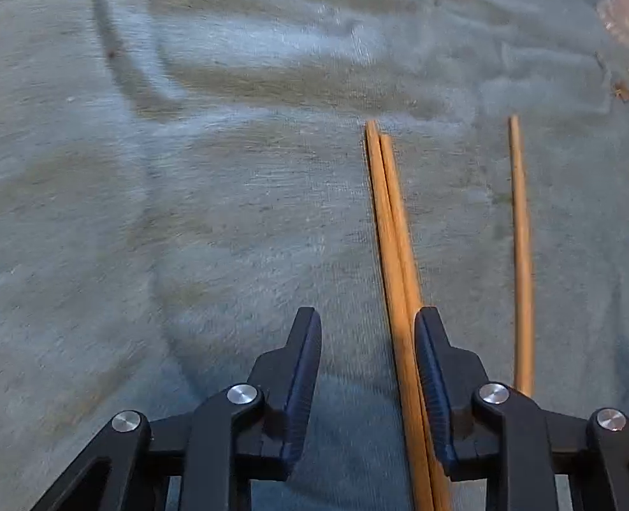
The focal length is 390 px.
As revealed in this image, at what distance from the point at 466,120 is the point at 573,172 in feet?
0.296

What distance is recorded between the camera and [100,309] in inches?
5.18

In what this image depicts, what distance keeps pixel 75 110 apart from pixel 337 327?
0.493 feet

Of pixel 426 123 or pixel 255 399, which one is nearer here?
pixel 255 399

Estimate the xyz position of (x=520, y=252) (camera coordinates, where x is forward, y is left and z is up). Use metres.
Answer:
(0.180, -0.104, 0.000)

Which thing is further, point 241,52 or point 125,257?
point 241,52

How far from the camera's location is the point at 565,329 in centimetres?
17.9

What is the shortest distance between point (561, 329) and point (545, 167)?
0.100 meters

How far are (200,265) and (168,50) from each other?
0.108 meters

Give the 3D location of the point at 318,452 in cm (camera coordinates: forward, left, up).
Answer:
(13.8, 0.0, -7.6)

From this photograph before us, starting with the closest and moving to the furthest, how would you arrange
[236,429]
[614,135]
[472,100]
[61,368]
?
[236,429] < [61,368] < [472,100] < [614,135]

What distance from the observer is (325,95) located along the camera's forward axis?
0.585ft

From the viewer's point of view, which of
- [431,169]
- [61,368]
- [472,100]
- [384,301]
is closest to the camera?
[61,368]

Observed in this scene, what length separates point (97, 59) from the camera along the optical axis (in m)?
0.153

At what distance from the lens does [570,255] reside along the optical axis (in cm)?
19.3

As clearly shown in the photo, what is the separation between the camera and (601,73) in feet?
0.868

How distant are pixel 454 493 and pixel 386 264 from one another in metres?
0.110

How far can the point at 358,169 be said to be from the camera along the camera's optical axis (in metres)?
0.172

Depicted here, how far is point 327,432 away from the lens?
14.0 centimetres

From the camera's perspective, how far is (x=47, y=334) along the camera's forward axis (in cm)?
12.3

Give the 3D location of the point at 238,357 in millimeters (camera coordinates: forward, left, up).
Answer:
(140, 29, -38)

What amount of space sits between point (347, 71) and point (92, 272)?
0.503ft

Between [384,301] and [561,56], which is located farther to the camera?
[561,56]
